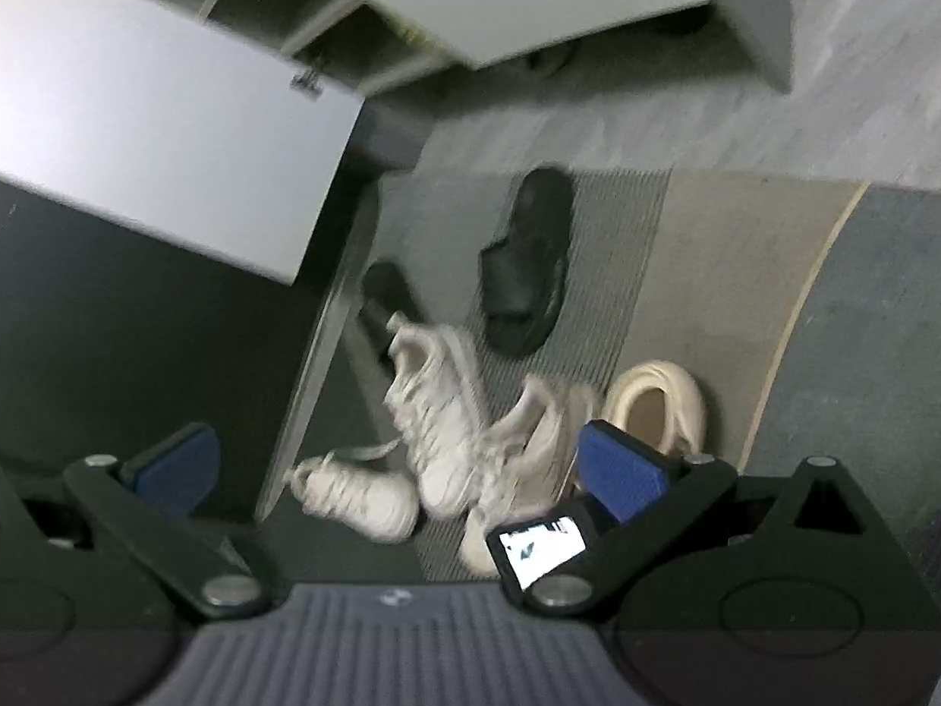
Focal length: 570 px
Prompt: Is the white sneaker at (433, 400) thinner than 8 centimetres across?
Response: no

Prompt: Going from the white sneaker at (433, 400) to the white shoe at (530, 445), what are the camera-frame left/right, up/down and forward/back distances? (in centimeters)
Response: 9.6 centimetres right, then 2.1 centimetres down, then 17.2 centimetres back

